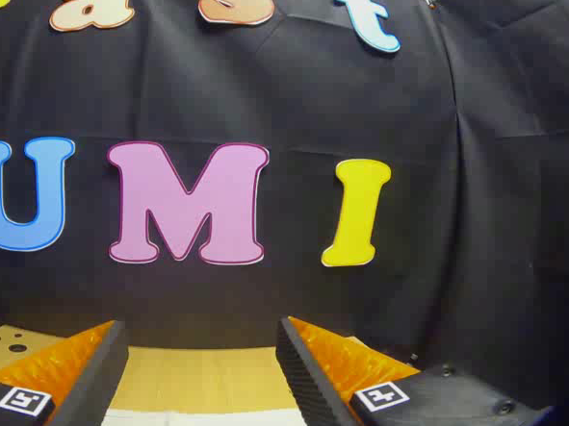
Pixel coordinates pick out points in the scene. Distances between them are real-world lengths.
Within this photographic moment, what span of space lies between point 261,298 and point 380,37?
880mm

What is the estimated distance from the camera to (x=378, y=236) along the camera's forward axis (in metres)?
0.822

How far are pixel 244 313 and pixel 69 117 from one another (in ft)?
2.292

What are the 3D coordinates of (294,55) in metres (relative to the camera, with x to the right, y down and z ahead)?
(0.047, -0.426, 0.660)

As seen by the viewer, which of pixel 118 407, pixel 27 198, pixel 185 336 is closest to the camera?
pixel 118 407

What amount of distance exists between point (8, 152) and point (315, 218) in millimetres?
780

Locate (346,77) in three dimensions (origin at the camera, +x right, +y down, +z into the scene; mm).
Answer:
(179, -380, 712)

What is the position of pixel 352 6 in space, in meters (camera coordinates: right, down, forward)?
(0.255, -0.655, 0.696)

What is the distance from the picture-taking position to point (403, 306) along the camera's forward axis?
920 mm

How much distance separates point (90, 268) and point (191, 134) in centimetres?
43.5

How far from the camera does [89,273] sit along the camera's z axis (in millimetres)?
611

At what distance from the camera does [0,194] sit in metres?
0.499

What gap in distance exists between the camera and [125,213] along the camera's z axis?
0.605 meters

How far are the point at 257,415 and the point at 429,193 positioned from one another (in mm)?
780

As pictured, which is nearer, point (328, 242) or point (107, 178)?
point (107, 178)

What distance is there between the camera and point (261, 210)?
0.700 metres

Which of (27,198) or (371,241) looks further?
(371,241)

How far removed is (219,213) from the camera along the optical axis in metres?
0.666

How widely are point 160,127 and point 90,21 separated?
1.286 feet

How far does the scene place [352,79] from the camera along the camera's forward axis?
0.719 metres

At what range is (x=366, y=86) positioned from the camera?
0.734 m

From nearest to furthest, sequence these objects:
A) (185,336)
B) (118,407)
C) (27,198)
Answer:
1. (118,407)
2. (27,198)
3. (185,336)
